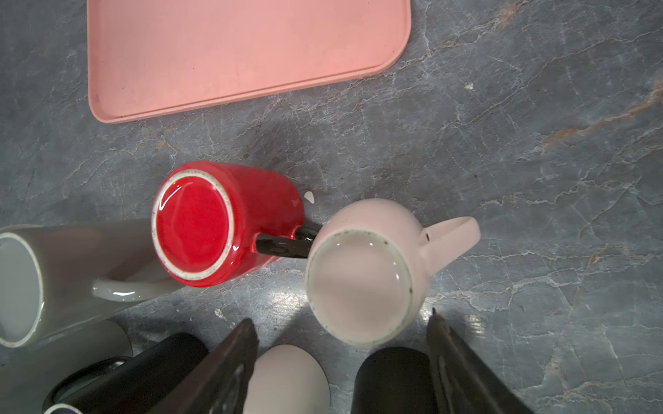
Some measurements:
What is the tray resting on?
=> A grey marbled surface
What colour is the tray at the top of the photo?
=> Pink
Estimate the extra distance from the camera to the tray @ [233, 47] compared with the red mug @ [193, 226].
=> 3.3 inches
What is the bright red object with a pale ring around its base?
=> It is a mug with its base facing the camera.
